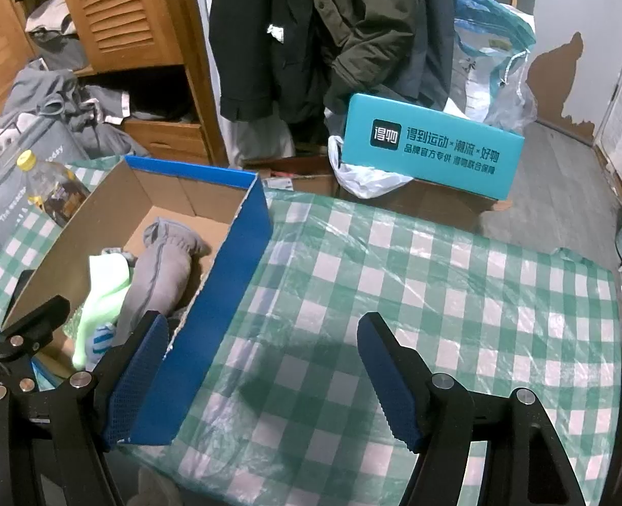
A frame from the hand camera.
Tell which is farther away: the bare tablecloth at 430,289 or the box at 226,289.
The bare tablecloth
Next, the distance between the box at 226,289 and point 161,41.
Roughly 68.4cm
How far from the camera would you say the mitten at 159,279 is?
Roughly 31.2cm
